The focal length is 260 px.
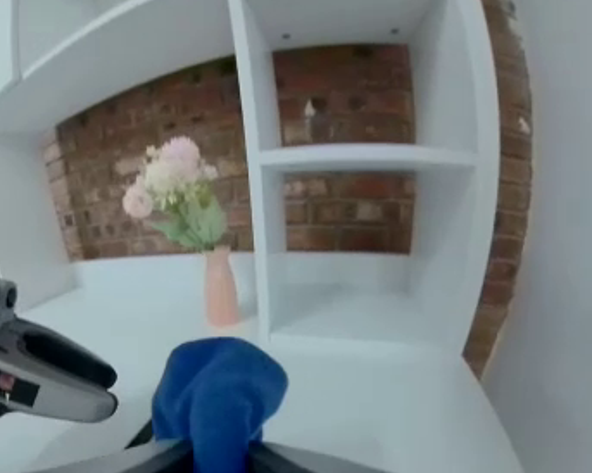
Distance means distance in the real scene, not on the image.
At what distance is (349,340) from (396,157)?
23.8cm

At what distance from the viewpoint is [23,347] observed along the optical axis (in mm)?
108

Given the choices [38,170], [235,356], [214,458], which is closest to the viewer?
[214,458]

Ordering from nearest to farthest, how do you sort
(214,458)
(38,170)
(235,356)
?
(214,458), (235,356), (38,170)

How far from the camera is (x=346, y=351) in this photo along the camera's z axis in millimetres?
349

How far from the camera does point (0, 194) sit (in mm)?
433

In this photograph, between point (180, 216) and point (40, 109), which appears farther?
point (40, 109)

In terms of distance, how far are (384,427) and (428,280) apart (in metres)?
0.277

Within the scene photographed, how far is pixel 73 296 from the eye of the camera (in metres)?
0.566

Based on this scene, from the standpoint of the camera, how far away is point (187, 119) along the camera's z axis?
0.622 m

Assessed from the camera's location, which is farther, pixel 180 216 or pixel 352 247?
pixel 352 247

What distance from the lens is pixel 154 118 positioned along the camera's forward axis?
624 millimetres

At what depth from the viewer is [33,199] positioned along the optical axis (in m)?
0.537

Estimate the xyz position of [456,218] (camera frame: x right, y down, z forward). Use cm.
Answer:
(21.6, -3.2, 35.3)

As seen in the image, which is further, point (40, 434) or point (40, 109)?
point (40, 109)

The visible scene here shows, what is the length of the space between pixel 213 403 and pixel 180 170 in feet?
1.021

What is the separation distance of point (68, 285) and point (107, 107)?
0.569m

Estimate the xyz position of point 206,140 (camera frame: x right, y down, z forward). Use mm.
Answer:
(-210, -246, 632)

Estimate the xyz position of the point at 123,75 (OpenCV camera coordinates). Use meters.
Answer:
(-0.340, -0.378, 0.474)

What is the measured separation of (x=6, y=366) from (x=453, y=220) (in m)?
0.491

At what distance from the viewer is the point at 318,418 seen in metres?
0.226

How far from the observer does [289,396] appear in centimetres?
25.7

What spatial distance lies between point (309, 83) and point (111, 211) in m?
0.642
